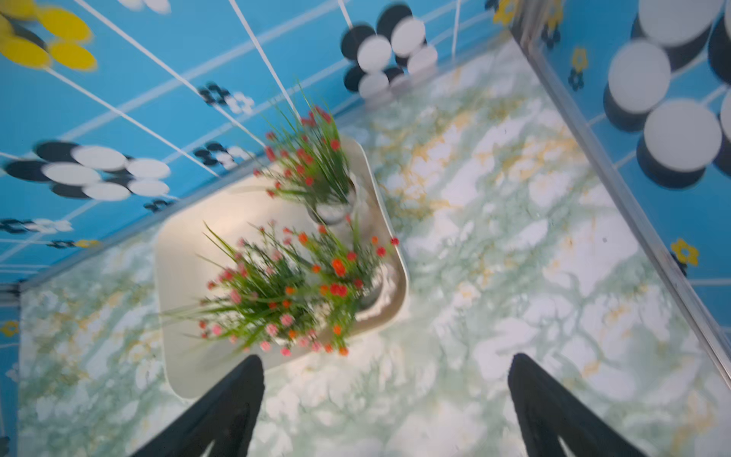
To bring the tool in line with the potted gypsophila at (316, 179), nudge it left.
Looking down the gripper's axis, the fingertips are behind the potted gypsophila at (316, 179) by 0.241 metres.
